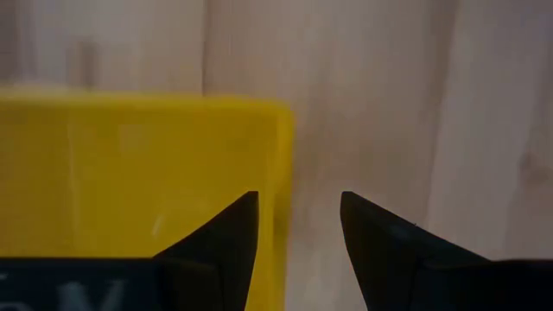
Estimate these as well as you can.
gripper advance to level with the yellow basket at (125, 165) - 0.063 metres.
the yellow basket at (125, 165) lateral offset from jaws - Left by 0.105 metres.
